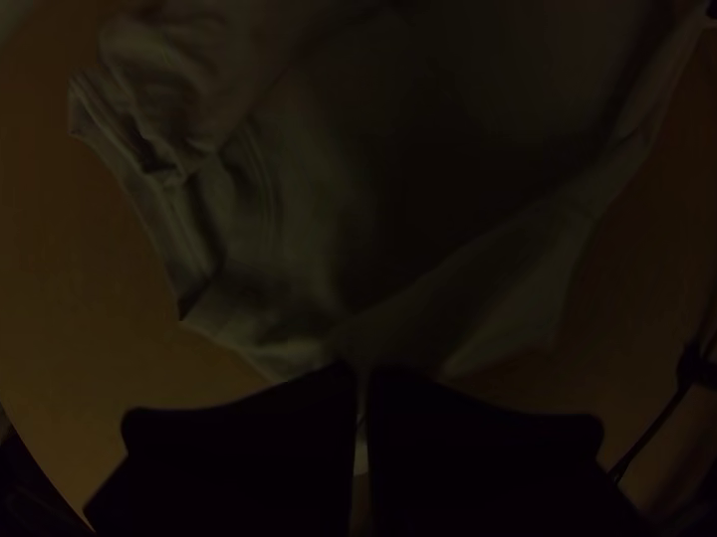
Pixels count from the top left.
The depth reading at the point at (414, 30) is 7.5 in.
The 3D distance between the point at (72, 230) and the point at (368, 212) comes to 8.2 in.
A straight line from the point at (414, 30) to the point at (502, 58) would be 2.6 in long.
